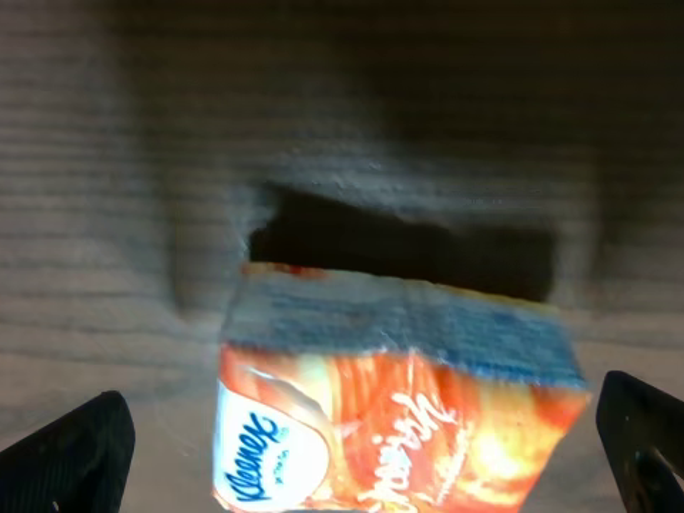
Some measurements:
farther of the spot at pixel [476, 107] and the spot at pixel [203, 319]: the spot at pixel [203, 319]
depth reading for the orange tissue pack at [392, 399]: 3 in
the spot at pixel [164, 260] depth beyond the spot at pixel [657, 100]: 1 in
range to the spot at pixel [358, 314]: 3 in
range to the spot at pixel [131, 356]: 5 in
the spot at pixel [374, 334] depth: 3 in
